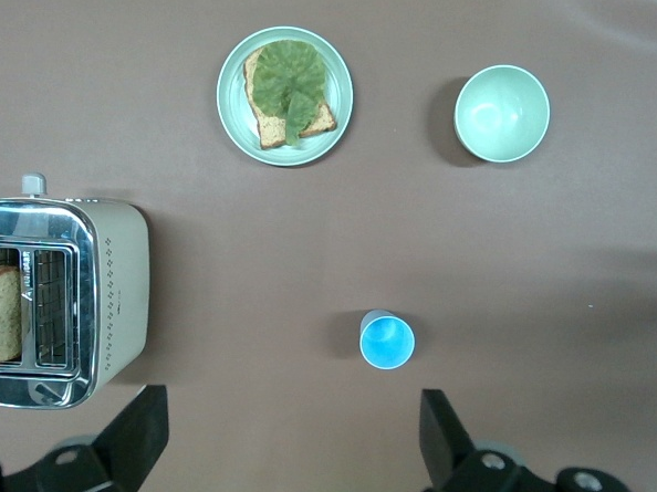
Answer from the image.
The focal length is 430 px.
<question>Give the 3D distance separating the spot at pixel (64,121) and the spot at pixel (441,274).
(1) 63.0cm (2) 37.3cm (3) 22.1cm</question>
<answer>(1)</answer>
<question>how far between the spot at pixel (241,4) and the spot at pixel (146,346)
(1) 12.7cm (2) 26.4cm (3) 114.1cm (4) 54.8cm</question>
<answer>(4)</answer>
<question>Please give distance of the spot at pixel (332,438) from the spot at pixel (519,283).
(1) 24.4cm (2) 39.5cm</question>
<answer>(2)</answer>
<question>Could you estimate how far the spot at pixel (241,4) is from the camera?
(1) 285.3cm (2) 30.2cm (3) 63.8cm (4) 134.9cm</question>
<answer>(3)</answer>
<question>From the camera, how far is the spot at pixel (441,274)?
(1) 13.4cm (2) 68.3cm (3) 23.1cm (4) 39.7cm</question>
<answer>(2)</answer>
